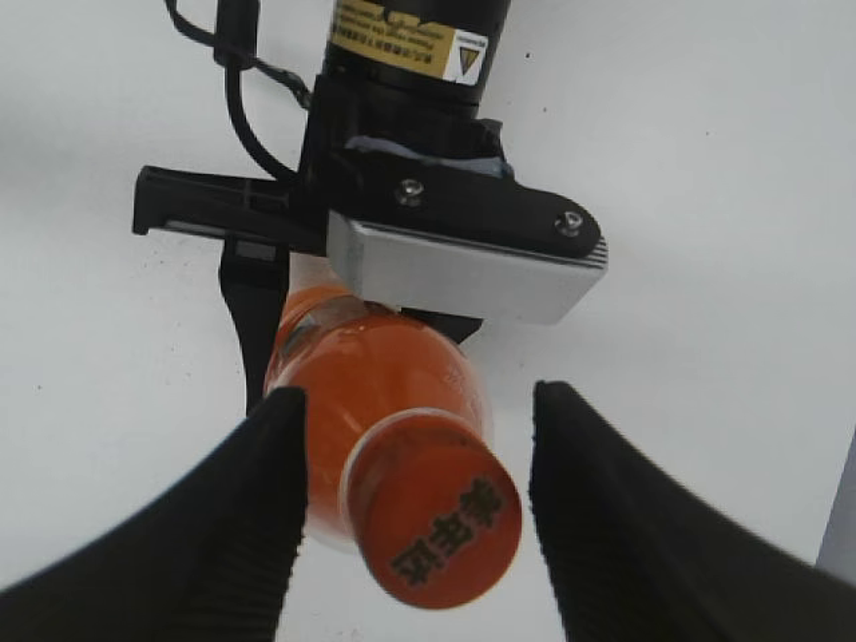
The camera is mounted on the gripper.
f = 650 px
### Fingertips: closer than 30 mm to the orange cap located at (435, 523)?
yes

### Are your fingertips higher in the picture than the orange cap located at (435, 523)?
yes

